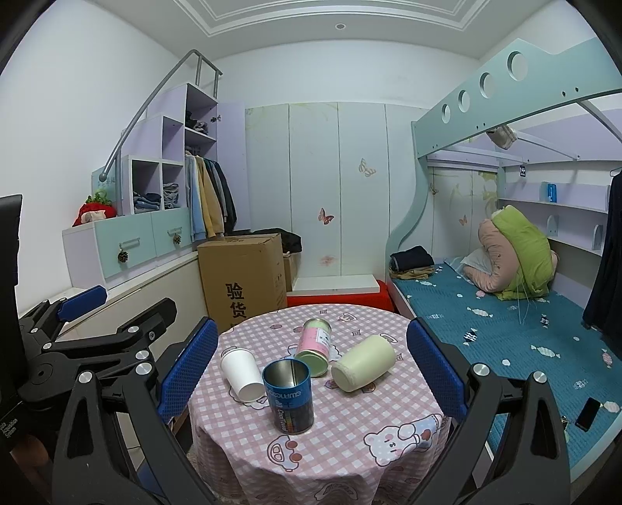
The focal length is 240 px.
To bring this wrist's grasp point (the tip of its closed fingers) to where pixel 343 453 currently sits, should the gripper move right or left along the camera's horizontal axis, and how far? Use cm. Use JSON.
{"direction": "right", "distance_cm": 4.5}

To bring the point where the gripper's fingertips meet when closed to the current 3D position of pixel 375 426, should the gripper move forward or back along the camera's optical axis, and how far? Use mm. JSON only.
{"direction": "forward", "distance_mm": 158}

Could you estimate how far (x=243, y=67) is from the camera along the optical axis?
162.3 centimetres

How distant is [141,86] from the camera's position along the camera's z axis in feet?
3.530

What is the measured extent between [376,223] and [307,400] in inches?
67.55

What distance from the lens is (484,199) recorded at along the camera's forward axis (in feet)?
5.580

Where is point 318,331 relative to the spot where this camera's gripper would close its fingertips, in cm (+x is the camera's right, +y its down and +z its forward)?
(1.6, 12.6, 35.0)

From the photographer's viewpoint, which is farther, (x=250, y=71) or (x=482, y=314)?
(x=250, y=71)

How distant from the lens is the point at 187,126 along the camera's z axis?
1360 mm

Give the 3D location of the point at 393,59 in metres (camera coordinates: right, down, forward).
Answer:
(0.743, -1.723, 1.525)

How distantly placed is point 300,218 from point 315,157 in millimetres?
502

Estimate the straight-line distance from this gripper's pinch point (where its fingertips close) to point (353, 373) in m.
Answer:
0.284

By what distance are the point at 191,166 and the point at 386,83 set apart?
1.681 m

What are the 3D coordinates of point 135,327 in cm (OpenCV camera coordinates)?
(-9.4, 4.0, 9.9)

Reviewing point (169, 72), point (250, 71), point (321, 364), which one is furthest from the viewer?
point (250, 71)

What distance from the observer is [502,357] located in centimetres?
66.5

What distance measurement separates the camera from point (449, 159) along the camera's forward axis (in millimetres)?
1637

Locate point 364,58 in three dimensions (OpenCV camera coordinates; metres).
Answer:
(0.474, -1.695, 1.549)

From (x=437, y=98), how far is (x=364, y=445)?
2.352 m

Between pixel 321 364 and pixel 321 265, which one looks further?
pixel 321 265

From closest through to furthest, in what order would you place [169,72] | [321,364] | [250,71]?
[321,364]
[169,72]
[250,71]

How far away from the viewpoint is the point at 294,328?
618 millimetres

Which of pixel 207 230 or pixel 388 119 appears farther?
pixel 388 119

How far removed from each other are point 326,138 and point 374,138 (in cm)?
38.1

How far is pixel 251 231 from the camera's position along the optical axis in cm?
191.6

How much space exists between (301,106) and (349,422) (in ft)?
6.602

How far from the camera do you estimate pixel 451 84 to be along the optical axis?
151.8 centimetres
